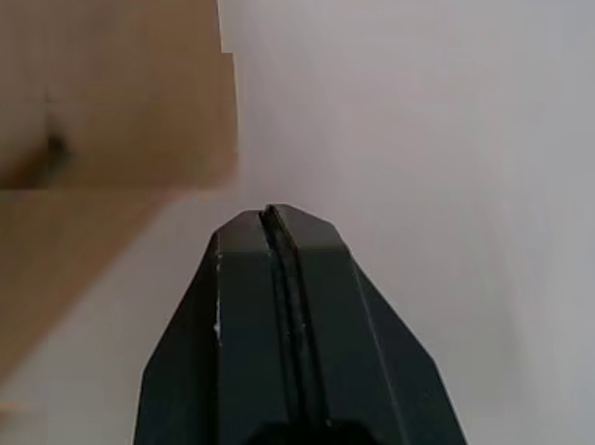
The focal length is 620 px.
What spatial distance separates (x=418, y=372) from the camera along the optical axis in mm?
66

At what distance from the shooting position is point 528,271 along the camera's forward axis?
12.8 cm

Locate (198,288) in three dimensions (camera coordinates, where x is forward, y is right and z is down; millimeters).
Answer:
(73, -12, 8)

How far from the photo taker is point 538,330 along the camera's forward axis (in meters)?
0.12

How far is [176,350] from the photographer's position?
6.5cm

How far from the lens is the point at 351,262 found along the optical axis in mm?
74

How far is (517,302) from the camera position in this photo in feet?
0.41

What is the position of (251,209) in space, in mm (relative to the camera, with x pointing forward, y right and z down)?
(97, -7, -2)

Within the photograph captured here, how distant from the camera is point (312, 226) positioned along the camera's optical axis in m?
0.08

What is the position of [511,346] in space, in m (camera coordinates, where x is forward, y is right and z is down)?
(0.123, 0.041, 0.024)

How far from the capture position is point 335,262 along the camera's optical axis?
2.87 inches

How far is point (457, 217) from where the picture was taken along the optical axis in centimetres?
12.8

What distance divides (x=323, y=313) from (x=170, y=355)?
0.055 feet
